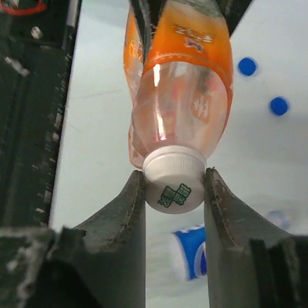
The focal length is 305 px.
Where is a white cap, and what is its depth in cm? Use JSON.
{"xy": [174, 181], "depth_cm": 12.8}
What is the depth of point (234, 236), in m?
0.070
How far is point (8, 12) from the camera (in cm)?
43.0
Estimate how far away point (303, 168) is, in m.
0.481
